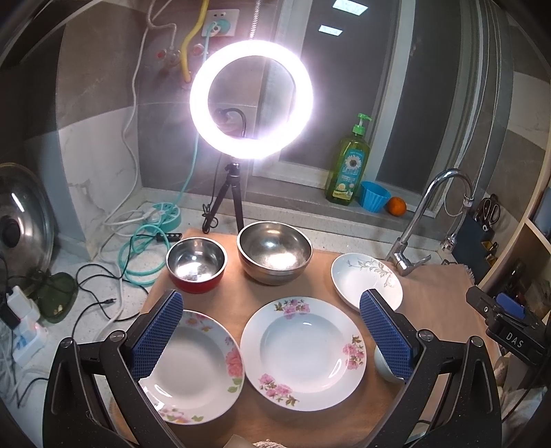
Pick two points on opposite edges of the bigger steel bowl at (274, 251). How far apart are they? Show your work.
Real size ~ 14.3 cm
Opposite edges: (238, 253), (313, 253)
Size in the image = 313 - 238 = 75 px
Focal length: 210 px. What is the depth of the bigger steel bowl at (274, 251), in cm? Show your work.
Depth = focal length * real size / size in the image = 210 * 14.3 / 75 = 40.0 cm
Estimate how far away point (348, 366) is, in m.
0.265
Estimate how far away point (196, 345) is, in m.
0.272
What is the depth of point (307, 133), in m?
0.622
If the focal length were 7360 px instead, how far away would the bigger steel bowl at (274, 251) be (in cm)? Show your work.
Depth = focal length * real size / size in the image = 7360 * 14.3 / 75 = 1403.3 cm
